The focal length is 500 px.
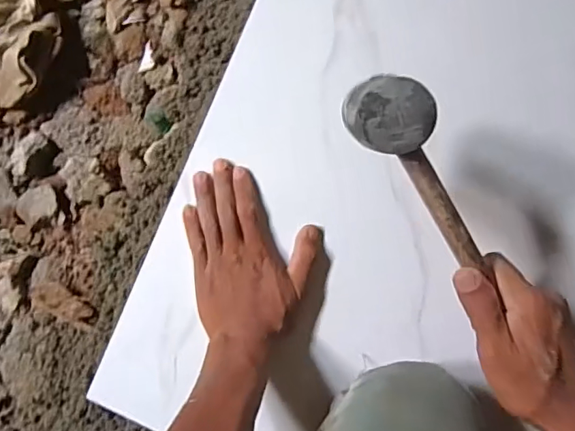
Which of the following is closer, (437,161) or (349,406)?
(349,406)

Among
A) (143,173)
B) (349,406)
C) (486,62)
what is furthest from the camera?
(143,173)

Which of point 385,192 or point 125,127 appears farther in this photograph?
point 125,127

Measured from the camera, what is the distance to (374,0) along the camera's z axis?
52.1 cm

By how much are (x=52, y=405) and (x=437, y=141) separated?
0.52m

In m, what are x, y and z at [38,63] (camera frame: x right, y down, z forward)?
(-0.291, -0.176, 0.547)

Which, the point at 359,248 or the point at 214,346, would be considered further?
the point at 359,248

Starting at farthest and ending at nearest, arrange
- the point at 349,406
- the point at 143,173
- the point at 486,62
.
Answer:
the point at 143,173 → the point at 486,62 → the point at 349,406

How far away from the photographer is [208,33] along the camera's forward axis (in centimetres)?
57.2

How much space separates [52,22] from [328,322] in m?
0.46

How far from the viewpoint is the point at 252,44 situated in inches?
20.10

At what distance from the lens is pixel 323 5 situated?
519 mm

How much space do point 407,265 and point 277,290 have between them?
0.14m

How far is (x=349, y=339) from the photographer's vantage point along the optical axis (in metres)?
0.54

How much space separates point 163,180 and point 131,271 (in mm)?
106

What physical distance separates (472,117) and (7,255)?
0.55m

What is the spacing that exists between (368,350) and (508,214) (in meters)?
0.20

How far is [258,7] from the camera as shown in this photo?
1.691 feet

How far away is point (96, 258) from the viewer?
58.8cm

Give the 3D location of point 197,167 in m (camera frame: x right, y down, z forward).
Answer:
(-0.097, -0.052, 0.529)

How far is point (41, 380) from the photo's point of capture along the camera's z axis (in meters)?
0.59

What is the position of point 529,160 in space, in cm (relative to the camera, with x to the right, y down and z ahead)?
(24.3, -5.8, 53.2)

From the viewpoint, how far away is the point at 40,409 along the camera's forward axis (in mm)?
605
